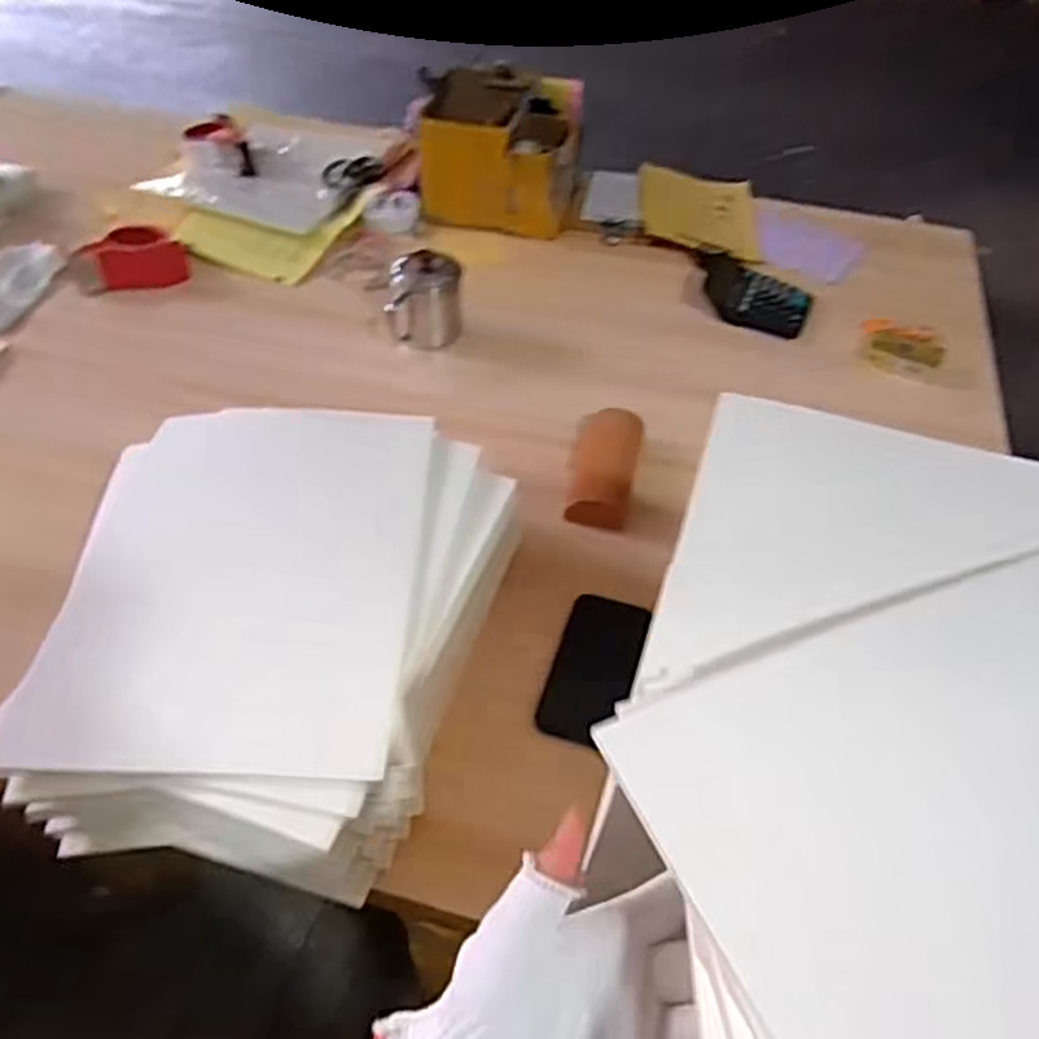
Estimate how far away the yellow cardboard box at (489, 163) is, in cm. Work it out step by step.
Edges: (501, 66), (502, 233)
Real size ≈ 26.5 cm
Size in the image = √((502 − 501)² + (233 − 66)²) = 167 px
Focal length ≈ 860 px
Distance from the camera = focal length × real size ÷ size in the image = 860 × 26.5 ÷ 167 = 136.5 cm
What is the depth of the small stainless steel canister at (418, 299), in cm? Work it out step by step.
Edges: (422, 248), (423, 350)
Real size ≈ 13.1 cm
Size in the image = √((423 − 422)² + (350 − 248)²) = 102 px
Distance from the camera = focal length × real size ÷ size in the image = 860 × 13.1 ÷ 102 = 110.5 cm
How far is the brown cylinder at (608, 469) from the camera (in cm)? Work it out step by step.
Edges: (613, 407), (589, 527)
Real size ≈ 13.6 cm
Size in the image = √((613 − 589)² + (527 − 407)²) = 122 px
Distance from the camera = focal length × real size ÷ size in the image = 860 × 13.6 ÷ 122 = 95.9 cm
